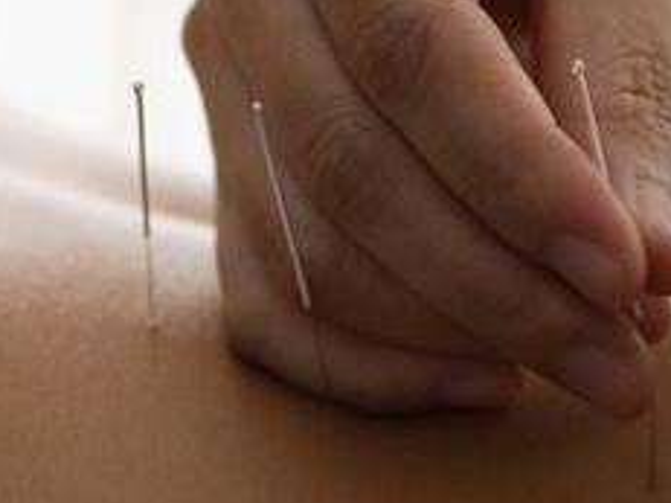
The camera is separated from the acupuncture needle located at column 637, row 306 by 33.9 cm.
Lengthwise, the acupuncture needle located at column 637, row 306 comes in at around 5.7 cm.
